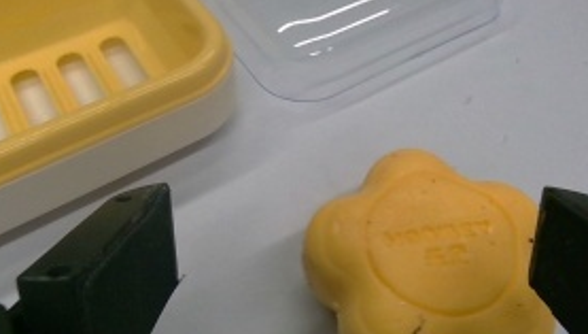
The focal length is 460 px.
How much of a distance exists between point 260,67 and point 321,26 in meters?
0.038

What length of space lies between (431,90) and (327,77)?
0.043 meters

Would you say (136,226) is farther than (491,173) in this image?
No

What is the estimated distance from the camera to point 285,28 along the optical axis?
210 mm

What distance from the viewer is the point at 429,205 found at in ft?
0.380

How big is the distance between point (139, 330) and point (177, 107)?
0.081 metres

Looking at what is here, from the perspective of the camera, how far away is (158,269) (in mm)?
86

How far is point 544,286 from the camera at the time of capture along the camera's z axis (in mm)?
93

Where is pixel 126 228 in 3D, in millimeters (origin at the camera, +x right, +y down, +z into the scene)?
(-28, 10, 77)

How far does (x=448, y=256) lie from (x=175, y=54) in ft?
0.412

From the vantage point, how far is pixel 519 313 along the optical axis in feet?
0.332

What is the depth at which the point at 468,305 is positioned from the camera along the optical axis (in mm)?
101

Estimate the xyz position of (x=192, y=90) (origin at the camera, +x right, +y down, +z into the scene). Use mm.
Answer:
(-31, -23, 144)

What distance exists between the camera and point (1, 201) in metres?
0.130

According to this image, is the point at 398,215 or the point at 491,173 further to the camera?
the point at 491,173

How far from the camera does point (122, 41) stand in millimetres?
192

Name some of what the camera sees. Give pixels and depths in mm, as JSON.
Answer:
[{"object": "yellow flower-shaped soap", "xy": [425, 273], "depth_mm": 106}]

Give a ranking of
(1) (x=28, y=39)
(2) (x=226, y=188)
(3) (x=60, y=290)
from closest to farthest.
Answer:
(3) (x=60, y=290) → (2) (x=226, y=188) → (1) (x=28, y=39)
